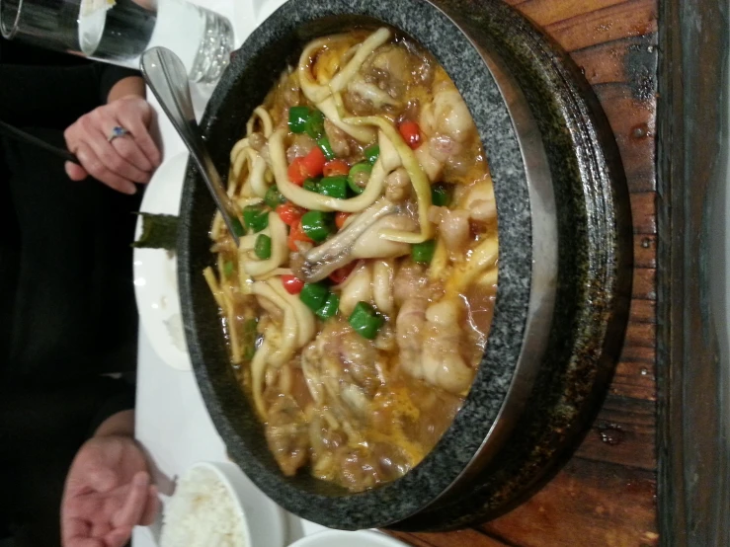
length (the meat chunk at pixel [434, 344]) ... 5.3 centimetres
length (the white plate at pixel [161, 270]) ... 16.1 centimetres
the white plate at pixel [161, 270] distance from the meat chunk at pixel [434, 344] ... 32.6 centimetres
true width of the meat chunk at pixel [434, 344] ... 3.4 centimetres
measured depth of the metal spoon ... 55.9 centimetres
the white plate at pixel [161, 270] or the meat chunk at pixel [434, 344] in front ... the meat chunk
